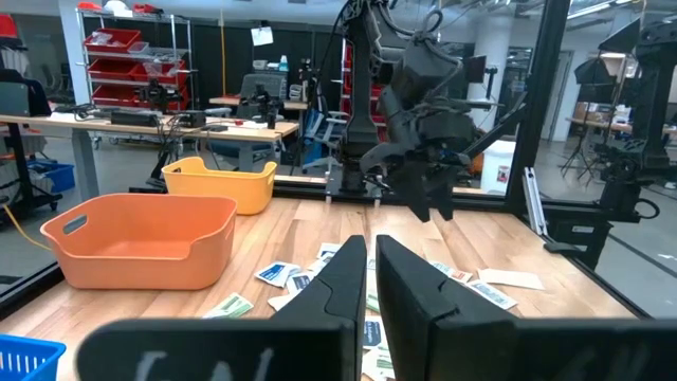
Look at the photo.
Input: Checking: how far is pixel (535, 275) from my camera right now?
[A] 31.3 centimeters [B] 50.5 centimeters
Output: B
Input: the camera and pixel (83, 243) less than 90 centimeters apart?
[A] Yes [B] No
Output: A
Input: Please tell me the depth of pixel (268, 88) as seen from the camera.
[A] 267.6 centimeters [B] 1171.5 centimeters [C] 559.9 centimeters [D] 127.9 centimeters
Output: A
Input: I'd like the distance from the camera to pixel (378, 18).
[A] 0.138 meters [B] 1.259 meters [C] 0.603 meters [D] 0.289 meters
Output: C
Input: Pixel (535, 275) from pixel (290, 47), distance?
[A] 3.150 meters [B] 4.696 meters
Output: B
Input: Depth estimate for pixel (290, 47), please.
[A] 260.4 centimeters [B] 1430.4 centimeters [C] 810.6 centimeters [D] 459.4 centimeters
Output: D
